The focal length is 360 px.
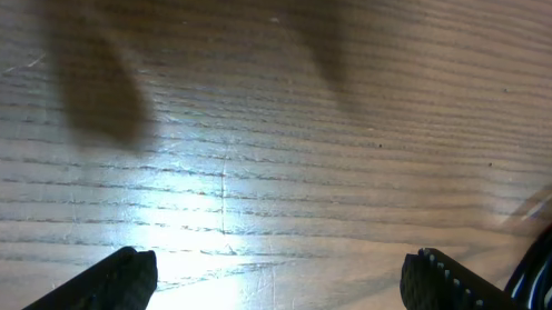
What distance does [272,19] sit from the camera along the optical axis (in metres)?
0.118

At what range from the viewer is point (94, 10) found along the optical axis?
0.339ft

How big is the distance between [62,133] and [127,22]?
4.1 cm

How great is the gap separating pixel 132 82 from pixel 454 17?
0.396 ft

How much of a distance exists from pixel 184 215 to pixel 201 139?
0.031m

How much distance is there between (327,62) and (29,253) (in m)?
0.124

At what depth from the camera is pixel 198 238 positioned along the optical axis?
5.60 inches

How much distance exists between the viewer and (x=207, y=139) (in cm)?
12.8

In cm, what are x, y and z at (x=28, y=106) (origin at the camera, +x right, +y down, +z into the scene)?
(-7.5, -1.5, 10.8)

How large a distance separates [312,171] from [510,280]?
155mm

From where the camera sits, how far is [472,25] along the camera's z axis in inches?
5.52

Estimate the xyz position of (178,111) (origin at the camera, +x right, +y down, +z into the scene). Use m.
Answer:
(-0.033, -0.015, 0.121)

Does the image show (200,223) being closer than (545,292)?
Yes

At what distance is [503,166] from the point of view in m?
0.175

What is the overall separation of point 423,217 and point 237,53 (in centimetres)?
11.7

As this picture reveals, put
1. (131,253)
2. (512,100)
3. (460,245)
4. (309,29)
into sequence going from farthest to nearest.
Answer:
(460,245)
(512,100)
(309,29)
(131,253)

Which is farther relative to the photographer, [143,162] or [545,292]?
[545,292]

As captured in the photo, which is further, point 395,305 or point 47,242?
point 395,305

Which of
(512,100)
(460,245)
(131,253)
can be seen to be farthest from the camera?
(460,245)

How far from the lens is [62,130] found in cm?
11.4

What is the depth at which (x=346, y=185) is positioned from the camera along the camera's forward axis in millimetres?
153

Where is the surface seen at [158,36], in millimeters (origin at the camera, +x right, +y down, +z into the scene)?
(-36, -37, 111)

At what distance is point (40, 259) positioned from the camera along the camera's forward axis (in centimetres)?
12.8
